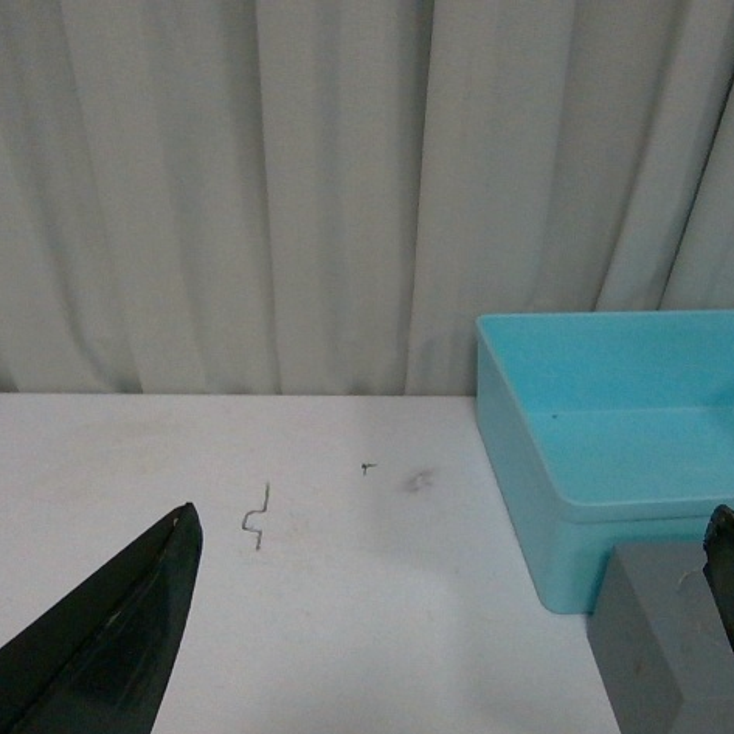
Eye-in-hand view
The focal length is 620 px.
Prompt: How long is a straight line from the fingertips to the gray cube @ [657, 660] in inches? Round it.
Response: 10

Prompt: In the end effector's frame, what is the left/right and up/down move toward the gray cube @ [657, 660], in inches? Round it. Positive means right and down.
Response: (5, 7)

